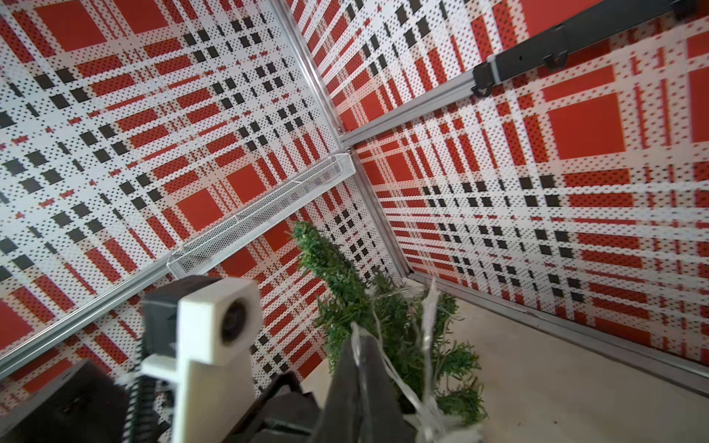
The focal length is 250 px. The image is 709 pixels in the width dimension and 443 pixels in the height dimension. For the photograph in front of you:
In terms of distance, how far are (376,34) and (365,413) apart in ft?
1.801

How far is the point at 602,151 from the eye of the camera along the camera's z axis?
31.8 centimetres

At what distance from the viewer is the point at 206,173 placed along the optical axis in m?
0.579

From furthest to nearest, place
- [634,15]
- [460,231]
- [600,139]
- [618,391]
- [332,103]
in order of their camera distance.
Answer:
[332,103] > [460,231] > [618,391] > [600,139] > [634,15]

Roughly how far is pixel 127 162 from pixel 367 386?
662 millimetres

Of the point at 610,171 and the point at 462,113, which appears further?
the point at 462,113

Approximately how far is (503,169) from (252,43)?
2.078 ft

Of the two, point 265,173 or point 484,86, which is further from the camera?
point 265,173

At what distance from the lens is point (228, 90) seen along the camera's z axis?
0.593 meters

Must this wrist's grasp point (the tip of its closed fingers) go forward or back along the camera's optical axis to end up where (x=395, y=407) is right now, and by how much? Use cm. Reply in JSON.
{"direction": "back", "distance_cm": 3.2}

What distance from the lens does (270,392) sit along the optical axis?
15.9 centimetres

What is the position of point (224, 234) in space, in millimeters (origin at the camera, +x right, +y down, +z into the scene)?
(-303, 35, 567)

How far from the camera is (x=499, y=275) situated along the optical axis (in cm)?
58.3

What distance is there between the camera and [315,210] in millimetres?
718

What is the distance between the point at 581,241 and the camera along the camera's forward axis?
1.316ft

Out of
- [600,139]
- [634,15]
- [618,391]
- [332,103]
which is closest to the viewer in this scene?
[634,15]

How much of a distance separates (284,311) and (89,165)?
507mm

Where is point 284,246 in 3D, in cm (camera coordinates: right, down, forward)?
(-19.8, 7.2, 67.7)

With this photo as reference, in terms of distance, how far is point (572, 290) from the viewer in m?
0.465

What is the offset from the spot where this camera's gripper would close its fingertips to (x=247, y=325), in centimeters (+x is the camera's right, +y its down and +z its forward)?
(-5.9, 0.3, 3.8)

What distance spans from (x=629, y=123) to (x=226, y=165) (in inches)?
27.69

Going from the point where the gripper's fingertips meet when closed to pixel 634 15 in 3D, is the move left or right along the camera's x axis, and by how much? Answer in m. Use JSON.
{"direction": "right", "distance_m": 0.241}

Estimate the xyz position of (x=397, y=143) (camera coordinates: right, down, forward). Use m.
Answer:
(0.097, -0.163, 0.587)

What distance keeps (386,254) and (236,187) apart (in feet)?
1.655

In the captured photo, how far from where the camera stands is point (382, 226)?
81.3 cm

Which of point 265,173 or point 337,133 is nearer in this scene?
point 265,173

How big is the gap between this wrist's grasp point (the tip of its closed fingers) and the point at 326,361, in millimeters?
664
